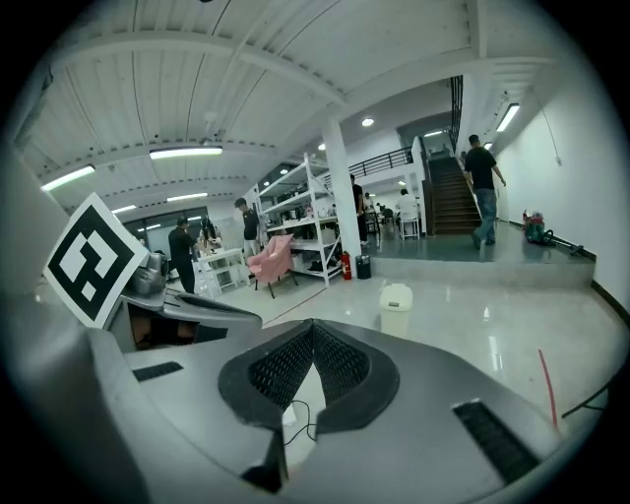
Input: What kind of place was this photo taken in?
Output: It was taken in a large indoor workspace with a shiny pale floor and a staircase at the back.
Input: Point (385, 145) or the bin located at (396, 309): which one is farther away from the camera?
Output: point (385, 145)
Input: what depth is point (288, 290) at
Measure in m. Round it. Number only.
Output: 2.2
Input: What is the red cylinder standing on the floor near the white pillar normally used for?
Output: It is a fire extinguisher, used for putting out small fires.
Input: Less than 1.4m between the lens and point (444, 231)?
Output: No
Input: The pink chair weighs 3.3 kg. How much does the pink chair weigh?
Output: 3.3 kg
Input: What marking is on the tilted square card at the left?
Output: A blocky black and white pattern
